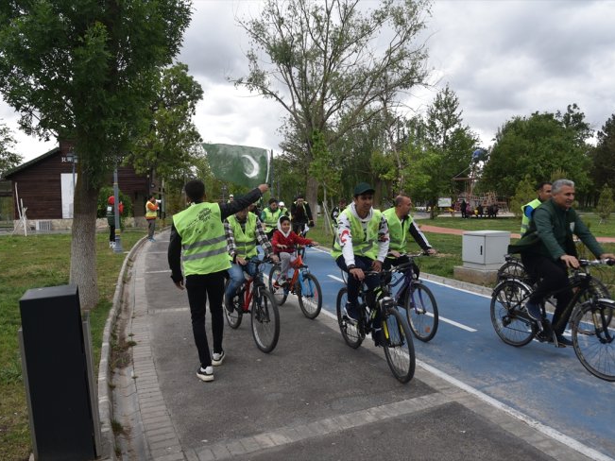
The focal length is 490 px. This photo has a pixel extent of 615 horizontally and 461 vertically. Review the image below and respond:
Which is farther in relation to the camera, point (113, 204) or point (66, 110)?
point (113, 204)

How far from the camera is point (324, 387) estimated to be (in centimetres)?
478

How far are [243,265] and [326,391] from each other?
2492 mm

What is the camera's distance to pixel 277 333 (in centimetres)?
577

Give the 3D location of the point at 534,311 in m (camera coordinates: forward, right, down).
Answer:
(5.50, 2.53, 0.90)

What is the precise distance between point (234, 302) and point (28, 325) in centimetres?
393

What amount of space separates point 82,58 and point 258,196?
136 inches

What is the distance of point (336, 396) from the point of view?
4561 mm

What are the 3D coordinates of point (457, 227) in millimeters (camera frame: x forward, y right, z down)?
(30796, 9393, -206)

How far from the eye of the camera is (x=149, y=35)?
745 cm

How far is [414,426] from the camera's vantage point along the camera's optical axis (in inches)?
154

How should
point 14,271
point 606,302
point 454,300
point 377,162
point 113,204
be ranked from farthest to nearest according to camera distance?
point 377,162
point 113,204
point 14,271
point 454,300
point 606,302

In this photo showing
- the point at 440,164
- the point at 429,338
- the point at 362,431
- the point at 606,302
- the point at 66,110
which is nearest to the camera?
the point at 362,431

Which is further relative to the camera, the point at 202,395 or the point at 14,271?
the point at 14,271

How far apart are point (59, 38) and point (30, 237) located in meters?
20.8

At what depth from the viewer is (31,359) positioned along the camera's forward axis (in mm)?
3276

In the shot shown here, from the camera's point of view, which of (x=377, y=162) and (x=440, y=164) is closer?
(x=377, y=162)

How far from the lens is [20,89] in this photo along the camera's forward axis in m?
6.82

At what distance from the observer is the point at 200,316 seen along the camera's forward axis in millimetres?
5101

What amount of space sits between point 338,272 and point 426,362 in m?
6.82

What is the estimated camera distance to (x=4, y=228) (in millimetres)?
37815

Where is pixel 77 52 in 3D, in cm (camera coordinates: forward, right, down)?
(661, -306, -238)

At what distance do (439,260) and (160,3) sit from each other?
9.45m
